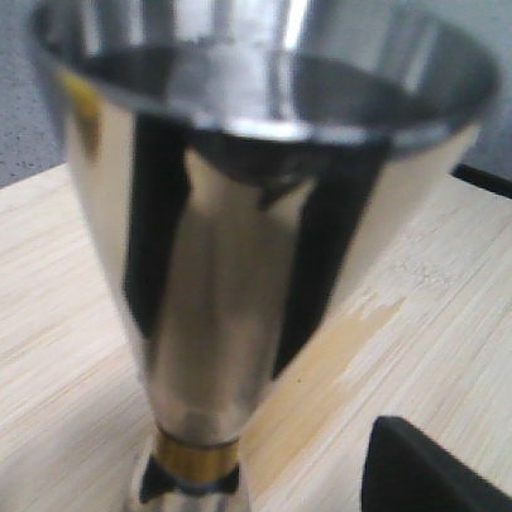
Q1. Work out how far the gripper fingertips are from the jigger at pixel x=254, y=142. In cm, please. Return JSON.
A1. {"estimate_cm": 7.7}

